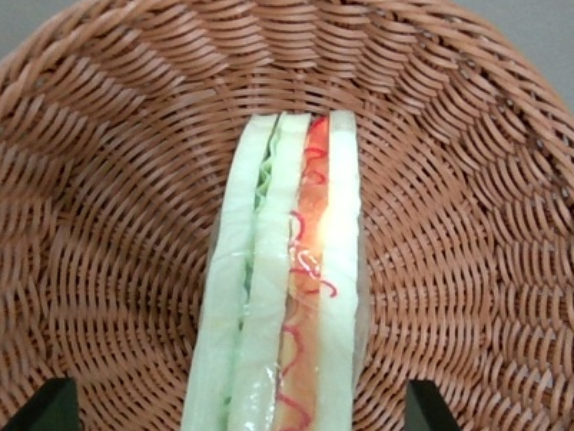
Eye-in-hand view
Which of the reddish-brown wicker basket at 40,188 or the sandwich at 281,317 is nearest the gripper's fingertips? -> the sandwich
